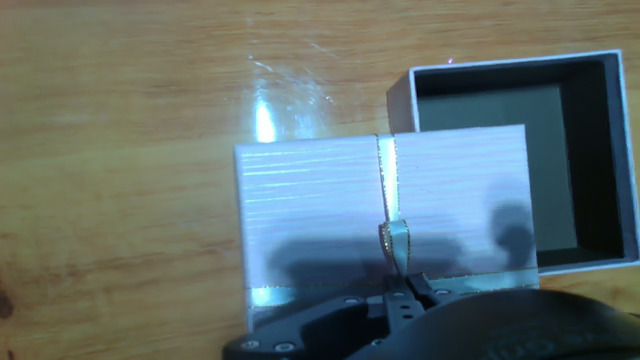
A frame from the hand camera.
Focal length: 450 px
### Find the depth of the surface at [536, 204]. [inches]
14.6 inches.

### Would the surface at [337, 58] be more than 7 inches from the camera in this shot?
Yes.

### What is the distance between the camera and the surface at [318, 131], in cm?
36.0 centimeters.

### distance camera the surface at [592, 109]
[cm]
33.7 centimeters.

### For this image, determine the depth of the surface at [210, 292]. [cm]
35.2 centimeters.

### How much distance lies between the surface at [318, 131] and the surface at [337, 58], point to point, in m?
0.060 meters.

